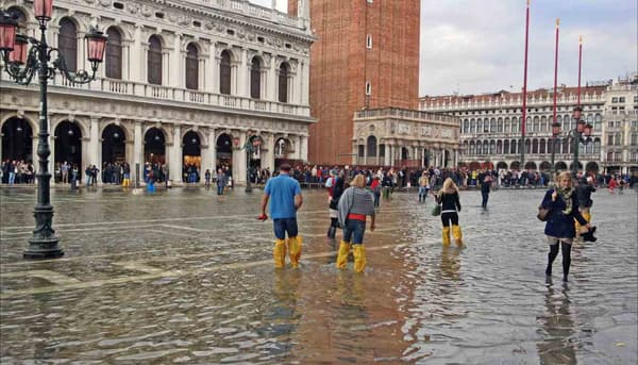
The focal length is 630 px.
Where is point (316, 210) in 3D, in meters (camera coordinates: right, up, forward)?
(-0.09, -0.94, 21.59)

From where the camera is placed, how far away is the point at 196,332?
19.5 ft

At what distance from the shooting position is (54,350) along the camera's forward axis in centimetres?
535

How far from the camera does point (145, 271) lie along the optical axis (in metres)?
9.12

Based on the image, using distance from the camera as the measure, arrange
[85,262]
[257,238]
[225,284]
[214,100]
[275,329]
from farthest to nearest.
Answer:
[214,100], [257,238], [85,262], [225,284], [275,329]

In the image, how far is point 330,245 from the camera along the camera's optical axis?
1244 centimetres

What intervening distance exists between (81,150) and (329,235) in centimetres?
2690

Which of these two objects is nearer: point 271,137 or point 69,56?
point 69,56

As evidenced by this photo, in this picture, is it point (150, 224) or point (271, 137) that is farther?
point (271, 137)

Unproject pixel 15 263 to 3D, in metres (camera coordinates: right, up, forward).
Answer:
(-4.64, -1.24, 9.66)

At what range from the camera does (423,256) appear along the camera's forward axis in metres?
11.1

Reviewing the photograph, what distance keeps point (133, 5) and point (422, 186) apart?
67.8ft

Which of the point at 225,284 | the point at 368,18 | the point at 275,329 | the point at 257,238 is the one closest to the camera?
the point at 275,329

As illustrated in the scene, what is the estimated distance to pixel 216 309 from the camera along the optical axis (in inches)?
272

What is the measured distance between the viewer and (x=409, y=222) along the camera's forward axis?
57.6 feet

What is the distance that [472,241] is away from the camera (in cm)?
1370

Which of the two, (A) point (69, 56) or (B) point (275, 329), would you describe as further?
(A) point (69, 56)

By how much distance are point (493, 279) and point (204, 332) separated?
472 cm

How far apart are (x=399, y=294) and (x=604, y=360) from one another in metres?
2.81

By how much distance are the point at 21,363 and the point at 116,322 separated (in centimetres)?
127

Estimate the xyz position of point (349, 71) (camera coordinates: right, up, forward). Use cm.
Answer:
(259, 946, 5403)

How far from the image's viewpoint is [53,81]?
33469 mm

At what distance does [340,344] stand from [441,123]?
50.7 metres
